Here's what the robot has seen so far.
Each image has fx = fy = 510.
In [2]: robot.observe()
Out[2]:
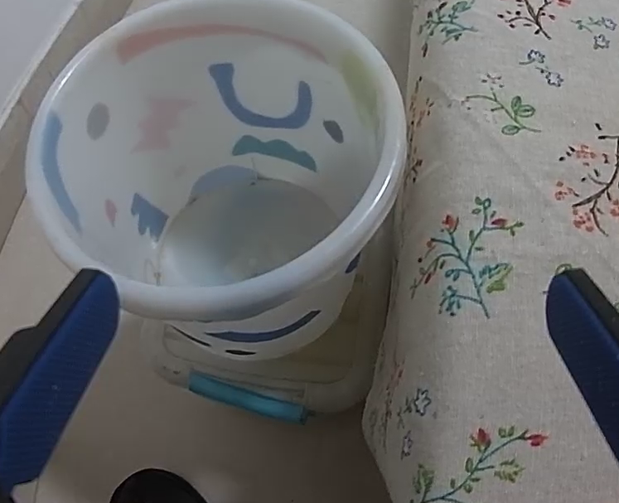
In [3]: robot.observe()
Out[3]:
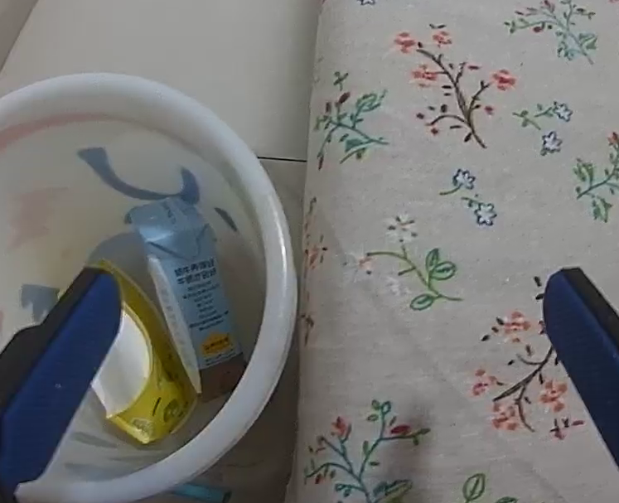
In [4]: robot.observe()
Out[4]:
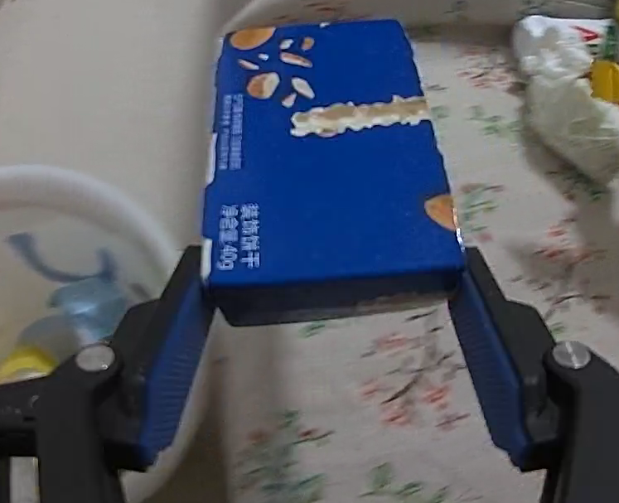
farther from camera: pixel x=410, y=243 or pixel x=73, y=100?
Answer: Pixel x=73, y=100
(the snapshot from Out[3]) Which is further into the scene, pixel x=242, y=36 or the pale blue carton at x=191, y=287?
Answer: Pixel x=242, y=36
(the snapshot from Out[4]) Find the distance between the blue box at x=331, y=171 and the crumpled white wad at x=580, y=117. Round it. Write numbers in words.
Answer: Eight inches
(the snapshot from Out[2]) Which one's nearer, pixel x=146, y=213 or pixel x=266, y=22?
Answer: Pixel x=266, y=22
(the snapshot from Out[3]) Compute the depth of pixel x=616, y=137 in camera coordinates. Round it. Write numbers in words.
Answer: Seven inches
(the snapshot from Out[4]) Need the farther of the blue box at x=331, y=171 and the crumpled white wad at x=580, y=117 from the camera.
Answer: The crumpled white wad
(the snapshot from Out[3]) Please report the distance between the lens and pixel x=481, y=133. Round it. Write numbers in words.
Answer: Seven inches
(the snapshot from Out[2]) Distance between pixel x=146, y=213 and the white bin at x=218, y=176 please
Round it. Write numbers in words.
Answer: Three inches
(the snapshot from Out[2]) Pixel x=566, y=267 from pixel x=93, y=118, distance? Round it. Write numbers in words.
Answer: Ten inches
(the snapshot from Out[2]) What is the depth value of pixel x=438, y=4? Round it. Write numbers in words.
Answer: Nine inches
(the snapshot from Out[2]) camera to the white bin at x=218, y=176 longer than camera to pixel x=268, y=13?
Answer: Yes
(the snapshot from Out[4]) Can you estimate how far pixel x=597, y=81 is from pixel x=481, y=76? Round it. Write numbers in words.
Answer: Five inches
